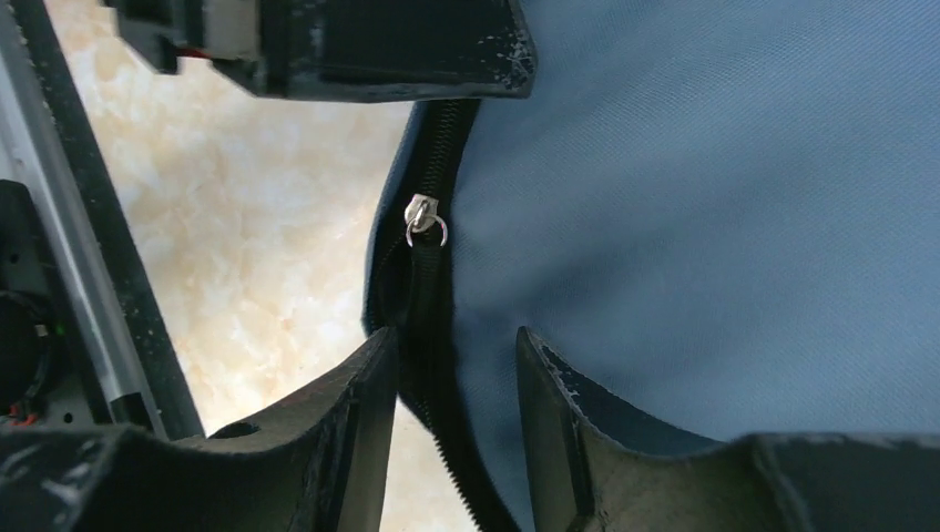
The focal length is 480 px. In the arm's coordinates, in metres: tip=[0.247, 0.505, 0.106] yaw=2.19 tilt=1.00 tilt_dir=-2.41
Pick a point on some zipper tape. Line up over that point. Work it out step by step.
Zipper tape: pixel (427, 321)
Where the gripper would land: (463, 334)
Gap right in the image ≈ -0.011 m
Gap up in the image ≈ 0.005 m
Image right, in the arm's axes = (cos(yaw), sin(yaw)) = (cos(2.19), sin(2.19)) = (-0.580, 0.814)
Image up, in the arm's axes = (-sin(yaw), cos(yaw)) = (-0.814, -0.580)
Move = gap right · image right + gap up · image up = -0.011 · (-0.580, 0.814) + 0.005 · (-0.814, -0.580) = (0.002, -0.012) m
Target = tip + move = (0.247, 0.505) + (0.002, -0.012) = (0.249, 0.493) m
Length of the move = √(0.002² + (-0.012)²) = 0.012 m
Lined up before moving (within 0.02 m)? 0.012 < 0.02, so yes
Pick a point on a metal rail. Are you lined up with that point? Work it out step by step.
Metal rail: pixel (89, 278)
Where the gripper would land: (463, 334)
Gap right in the image ≈ -0.246 m
Gap up in the image ≈ 0.033 m
Image right, in the arm's axes = (cos(yaw), sin(yaw)) = (cos(2.19), sin(2.19)) = (-0.580, 0.814)
Image up, in the arm's axes = (-sin(yaw), cos(yaw)) = (-0.814, -0.580)
Move = gap right · image right + gap up · image up = -0.246 · (-0.580, 0.814) + 0.033 · (-0.814, -0.580) = (0.116, -0.219) m
Target = tip + move = (0.247, 0.505) + (0.116, -0.219) = (0.363, 0.286) m
Length of the move = √(0.116² + (-0.219)²) = 0.248 m
Lined up (within 0.02 m)? 0.248 ≥ 0.02, so no
